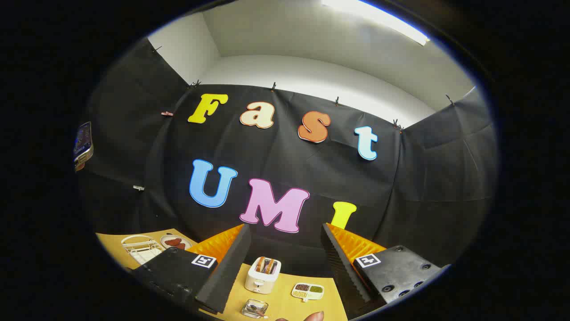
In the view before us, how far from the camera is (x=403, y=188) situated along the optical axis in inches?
29.44

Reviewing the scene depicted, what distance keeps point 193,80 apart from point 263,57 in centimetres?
95.2

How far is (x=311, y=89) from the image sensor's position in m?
1.155

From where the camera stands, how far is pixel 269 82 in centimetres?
117.8

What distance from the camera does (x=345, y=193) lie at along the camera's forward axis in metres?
0.803

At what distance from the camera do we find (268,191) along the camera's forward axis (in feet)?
2.580

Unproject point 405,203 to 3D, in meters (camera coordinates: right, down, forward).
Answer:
(0.757, 0.278, 0.696)

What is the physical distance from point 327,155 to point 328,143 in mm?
88

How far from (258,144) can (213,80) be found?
4.056 ft

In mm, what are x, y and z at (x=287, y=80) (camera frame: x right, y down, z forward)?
(-13, -960, 1187)

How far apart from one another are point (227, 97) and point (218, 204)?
88.0 cm

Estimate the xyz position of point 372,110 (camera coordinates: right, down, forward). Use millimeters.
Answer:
(791, -602, 1113)

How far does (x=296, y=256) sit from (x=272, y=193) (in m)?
0.464

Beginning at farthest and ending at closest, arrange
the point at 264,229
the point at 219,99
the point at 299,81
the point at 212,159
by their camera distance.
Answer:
the point at 299,81, the point at 219,99, the point at 212,159, the point at 264,229

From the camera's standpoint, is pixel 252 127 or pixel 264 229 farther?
pixel 252 127

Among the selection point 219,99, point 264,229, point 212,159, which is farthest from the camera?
point 219,99

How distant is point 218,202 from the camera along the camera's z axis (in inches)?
30.00

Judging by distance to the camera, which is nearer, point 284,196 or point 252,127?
point 284,196

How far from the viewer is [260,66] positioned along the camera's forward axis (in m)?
1.254

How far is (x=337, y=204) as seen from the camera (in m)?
0.787

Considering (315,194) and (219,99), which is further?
(219,99)

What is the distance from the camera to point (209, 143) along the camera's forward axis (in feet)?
2.767

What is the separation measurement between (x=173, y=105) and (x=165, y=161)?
604mm
